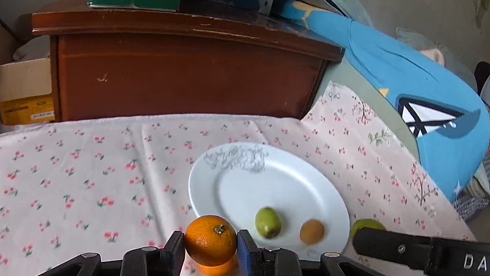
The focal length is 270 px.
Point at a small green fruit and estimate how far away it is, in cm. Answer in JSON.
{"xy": [268, 227], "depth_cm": 26.5}
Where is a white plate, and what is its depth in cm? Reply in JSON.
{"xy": [286, 174], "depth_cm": 37.1}
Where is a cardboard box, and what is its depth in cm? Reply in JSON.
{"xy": [22, 89], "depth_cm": 39.1}
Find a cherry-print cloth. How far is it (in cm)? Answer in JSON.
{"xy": [65, 182], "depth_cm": 28.0}
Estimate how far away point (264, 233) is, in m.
0.27
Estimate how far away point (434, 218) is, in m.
0.29
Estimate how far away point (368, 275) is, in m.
0.08
